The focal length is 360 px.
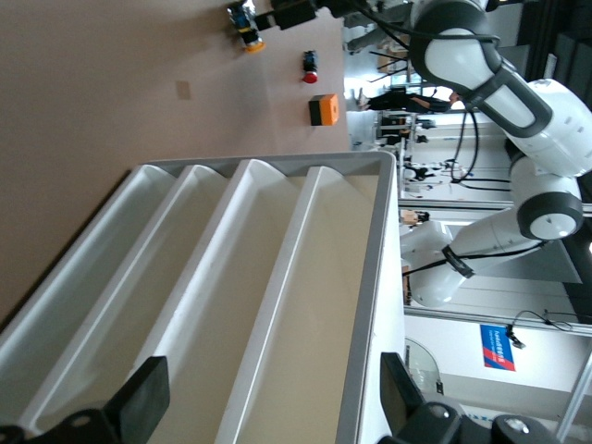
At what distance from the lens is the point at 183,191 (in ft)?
1.16

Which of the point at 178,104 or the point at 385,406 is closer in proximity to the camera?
the point at 385,406

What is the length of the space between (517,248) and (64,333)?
828 millimetres

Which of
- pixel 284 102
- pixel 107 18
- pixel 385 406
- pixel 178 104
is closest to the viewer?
pixel 385 406

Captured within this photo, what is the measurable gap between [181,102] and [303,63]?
54.9 cm

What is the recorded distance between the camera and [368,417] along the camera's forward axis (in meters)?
0.20

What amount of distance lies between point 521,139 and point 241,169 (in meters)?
0.50

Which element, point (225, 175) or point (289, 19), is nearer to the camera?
point (225, 175)

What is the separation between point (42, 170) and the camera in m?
0.31

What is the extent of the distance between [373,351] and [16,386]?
272 millimetres

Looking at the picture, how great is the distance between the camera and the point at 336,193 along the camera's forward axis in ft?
1.12

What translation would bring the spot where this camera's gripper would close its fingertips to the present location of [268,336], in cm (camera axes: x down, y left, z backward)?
(0.9, 0.9, -6.7)

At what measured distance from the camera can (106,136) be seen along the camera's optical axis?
0.37 metres

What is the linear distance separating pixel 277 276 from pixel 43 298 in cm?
20.3

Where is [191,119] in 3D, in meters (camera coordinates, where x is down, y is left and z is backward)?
(-0.150, 0.152, -0.503)

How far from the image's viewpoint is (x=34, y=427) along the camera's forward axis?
22.6 centimetres

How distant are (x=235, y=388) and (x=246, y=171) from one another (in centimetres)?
19.6

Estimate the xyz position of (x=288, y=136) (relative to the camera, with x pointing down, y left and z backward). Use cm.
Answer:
(-21.5, 2.6, -86.2)

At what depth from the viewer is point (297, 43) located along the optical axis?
0.89 metres

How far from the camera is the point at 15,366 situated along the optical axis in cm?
27.5

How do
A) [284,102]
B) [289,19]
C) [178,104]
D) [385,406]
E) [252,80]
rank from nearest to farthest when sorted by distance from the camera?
[385,406], [178,104], [289,19], [252,80], [284,102]

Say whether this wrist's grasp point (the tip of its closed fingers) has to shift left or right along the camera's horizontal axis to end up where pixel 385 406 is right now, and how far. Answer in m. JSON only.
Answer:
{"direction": "right", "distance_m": 0.044}

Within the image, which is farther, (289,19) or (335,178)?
(289,19)

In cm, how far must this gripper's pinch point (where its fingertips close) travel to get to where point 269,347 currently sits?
7.1

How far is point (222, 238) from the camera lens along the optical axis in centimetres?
30.2

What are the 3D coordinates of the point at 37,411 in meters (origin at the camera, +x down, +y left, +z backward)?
(0.120, 0.170, -0.232)

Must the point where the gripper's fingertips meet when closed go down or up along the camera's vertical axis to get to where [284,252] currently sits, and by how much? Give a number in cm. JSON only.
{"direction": "up", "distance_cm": 4.2}
